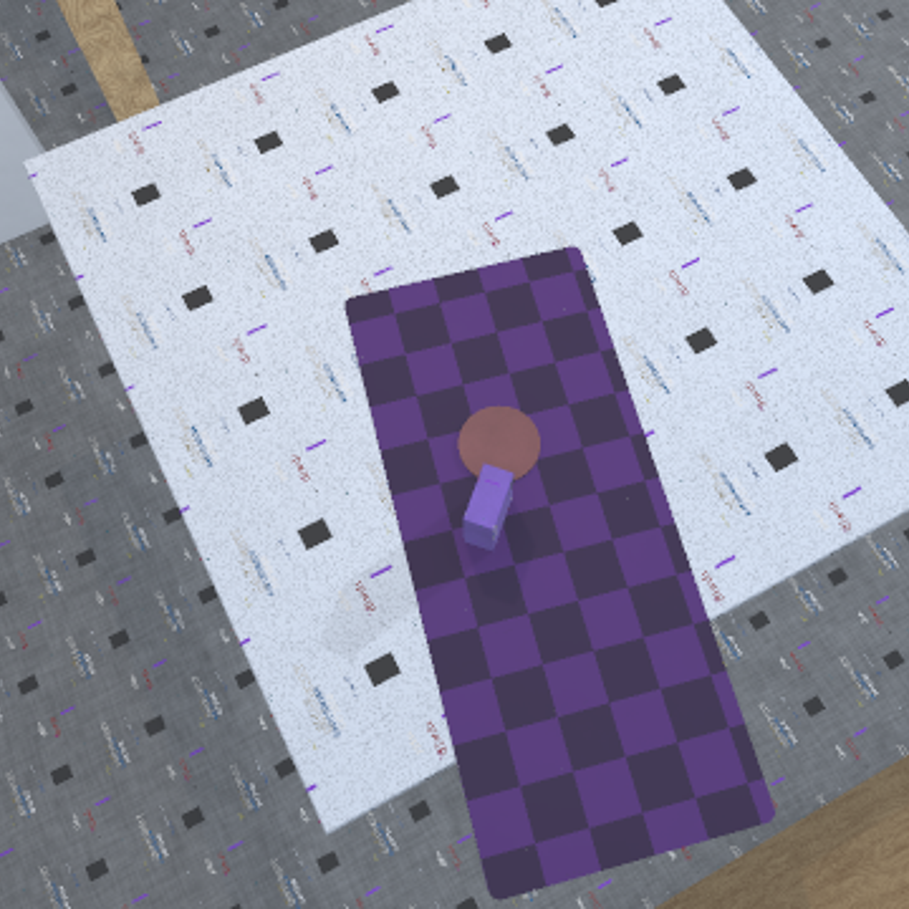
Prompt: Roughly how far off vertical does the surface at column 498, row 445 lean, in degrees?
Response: 90

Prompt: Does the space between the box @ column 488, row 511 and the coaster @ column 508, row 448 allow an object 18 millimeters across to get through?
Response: No

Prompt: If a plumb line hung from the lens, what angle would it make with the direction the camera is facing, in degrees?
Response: 21

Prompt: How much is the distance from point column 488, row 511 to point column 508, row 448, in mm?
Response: 129

